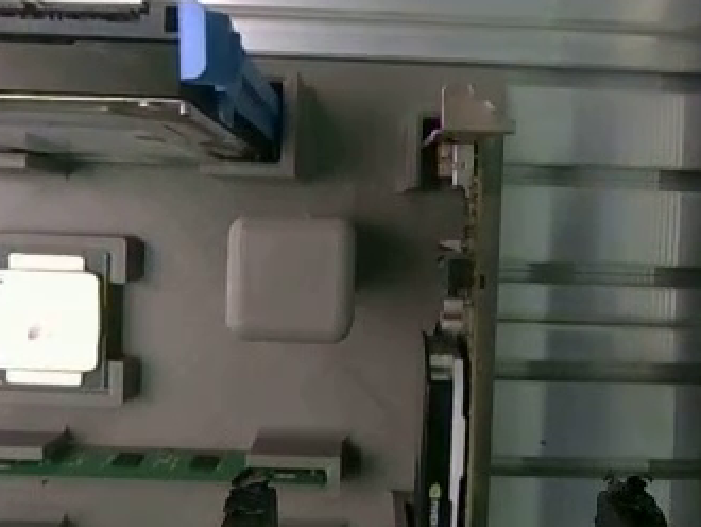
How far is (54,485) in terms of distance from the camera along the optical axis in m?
0.340

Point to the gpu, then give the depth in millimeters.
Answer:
(447, 413), 257 millimeters

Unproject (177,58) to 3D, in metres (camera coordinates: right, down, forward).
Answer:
(-0.037, -0.044, 0.181)

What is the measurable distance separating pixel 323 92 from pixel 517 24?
0.269 ft

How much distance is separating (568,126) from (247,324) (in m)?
0.190

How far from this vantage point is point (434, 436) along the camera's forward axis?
25.9 centimetres

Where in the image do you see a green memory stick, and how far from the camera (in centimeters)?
(124, 466), 32.2 centimeters

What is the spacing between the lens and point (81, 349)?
0.323m

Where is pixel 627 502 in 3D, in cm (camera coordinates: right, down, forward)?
(4.6, 3.9, 13.5)

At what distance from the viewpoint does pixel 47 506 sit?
13.43 inches

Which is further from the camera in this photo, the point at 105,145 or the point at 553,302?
the point at 553,302

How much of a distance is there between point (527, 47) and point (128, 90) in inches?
7.71

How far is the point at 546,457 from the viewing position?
13.36 inches

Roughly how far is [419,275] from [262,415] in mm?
84

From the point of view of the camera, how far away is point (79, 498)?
1.118 feet

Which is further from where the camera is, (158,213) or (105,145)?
(158,213)

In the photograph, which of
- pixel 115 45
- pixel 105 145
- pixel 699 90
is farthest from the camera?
pixel 699 90

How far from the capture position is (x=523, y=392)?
338mm

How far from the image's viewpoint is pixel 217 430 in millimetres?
339
